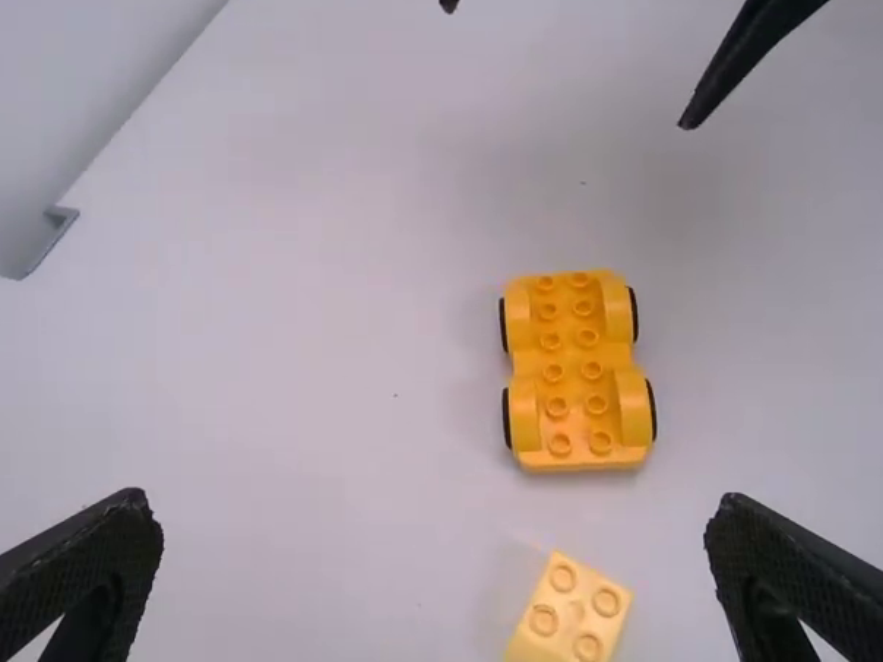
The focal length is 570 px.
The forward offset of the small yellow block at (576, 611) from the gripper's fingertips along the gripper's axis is 6.1 cm.
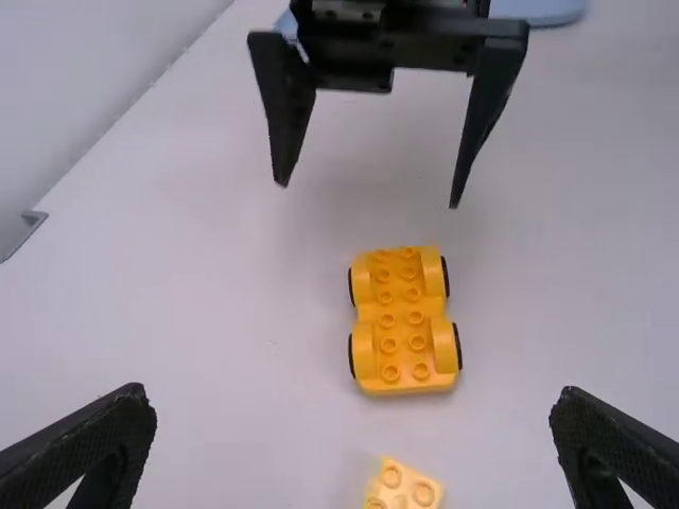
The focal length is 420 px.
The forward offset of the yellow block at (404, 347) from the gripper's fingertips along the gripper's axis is 11.6 cm.
